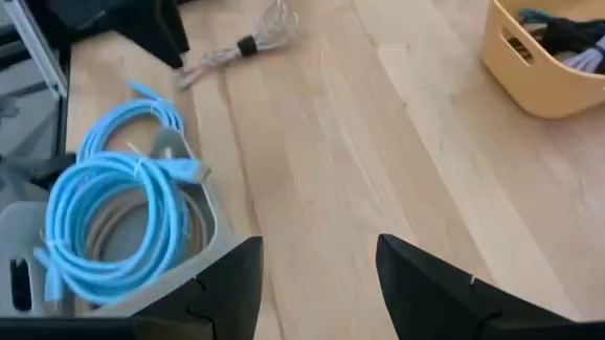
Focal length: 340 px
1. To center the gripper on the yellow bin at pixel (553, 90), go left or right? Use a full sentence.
To reach the yellow bin at pixel (553, 90), the hand has to go right.
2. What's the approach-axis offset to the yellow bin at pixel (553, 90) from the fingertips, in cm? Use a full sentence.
Depth-wise, along the approach, the yellow bin at pixel (553, 90) lies in front of the fingers by 21.0 cm.
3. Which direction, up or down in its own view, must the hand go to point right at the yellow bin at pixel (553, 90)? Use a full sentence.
In image space, the end effector points at the yellow bin at pixel (553, 90) after moving up.
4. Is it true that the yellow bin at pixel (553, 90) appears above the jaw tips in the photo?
Yes.
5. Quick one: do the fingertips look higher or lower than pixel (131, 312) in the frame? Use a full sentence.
In the frame, the fingertips appear higher than pixel (131, 312).
